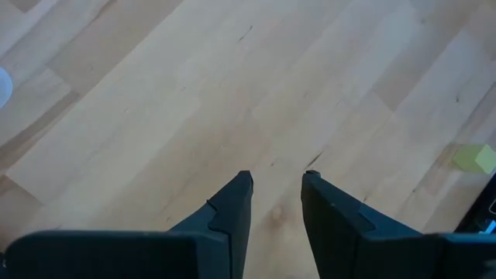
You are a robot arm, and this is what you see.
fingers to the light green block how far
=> about 0.370 meters
